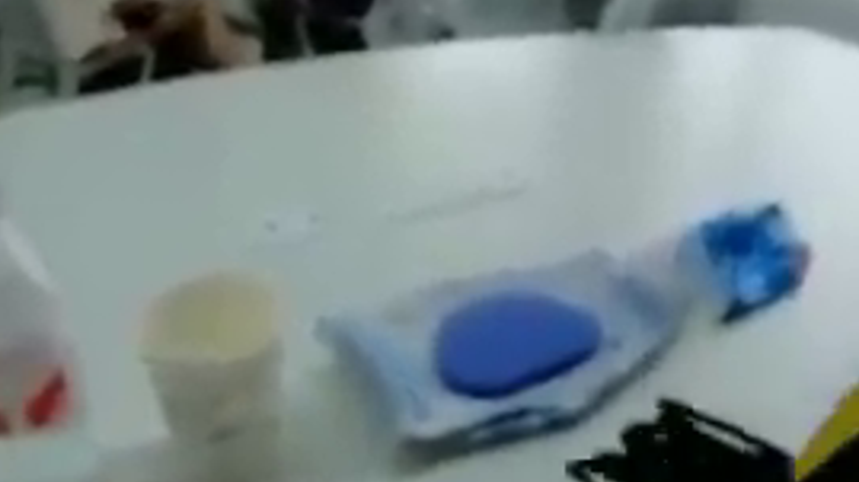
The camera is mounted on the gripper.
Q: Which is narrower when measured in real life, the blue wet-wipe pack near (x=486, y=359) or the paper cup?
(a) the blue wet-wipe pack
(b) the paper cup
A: (b)
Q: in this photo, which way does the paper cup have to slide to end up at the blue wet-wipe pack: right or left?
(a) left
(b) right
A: (b)
